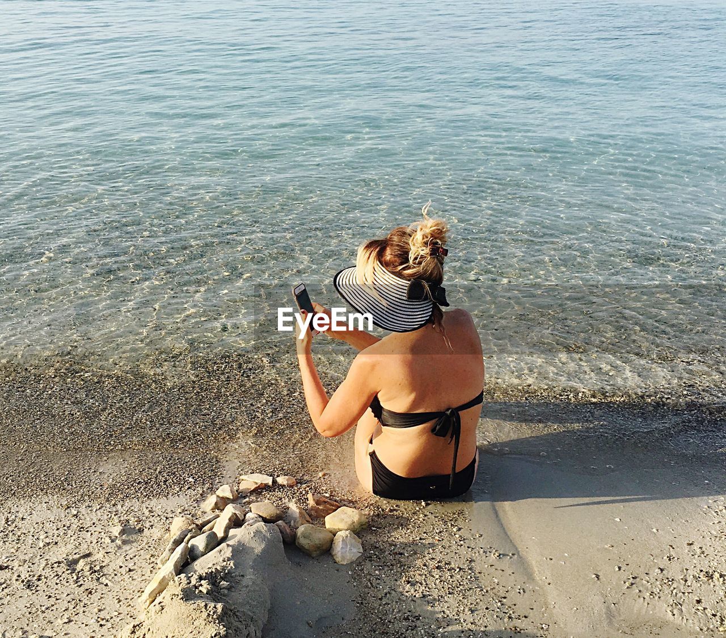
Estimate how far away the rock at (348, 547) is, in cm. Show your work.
Edges: (346, 530), (346, 564)
Actual size ≈ 18.2 cm
Apparent size = 564 - 530 = 34 px
Focal length ≈ 680 px
Depth = focal length · actual size / apparent size = 680 · 18.2 / 34 = 364.0 cm
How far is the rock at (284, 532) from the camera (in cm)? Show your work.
Edges: (280, 520), (292, 543)
Actual size ≈ 14.1 cm
Apparent size = √((292 - 280)² + (543 - 520)²) = 26 px
Depth = focal length · actual size / apparent size = 680 · 14.1 / 26 = 368.8 cm
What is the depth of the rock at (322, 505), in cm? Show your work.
Edges: (308, 505), (341, 505)
Actual size ≈ 19.5 cm
Apparent size = 341 - 308 = 33 px
Depth = focal length · actual size / apparent size = 680 · 19.5 / 33 = 401.8 cm
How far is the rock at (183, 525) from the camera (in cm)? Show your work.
Edges: (169, 534), (194, 521)
Actual size ≈ 15.6 cm
Apparent size = √((194 - 169)² + (534 - 521)²) = 28 px
Depth = focal length · actual size / apparent size = 680 · 15.6 / 28 = 378.9 cm
